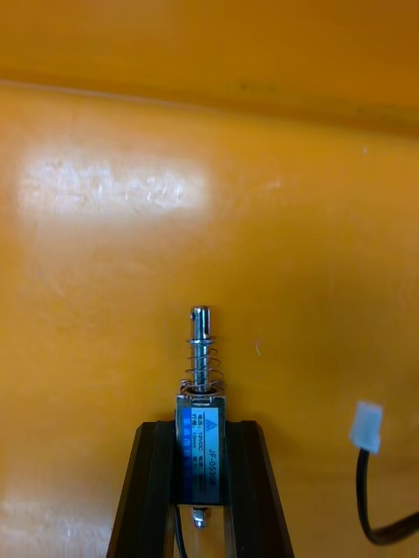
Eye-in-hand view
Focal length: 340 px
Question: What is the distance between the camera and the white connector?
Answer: approx. 10.3 centimeters

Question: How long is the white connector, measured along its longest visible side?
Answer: approx. 1.4 centimeters

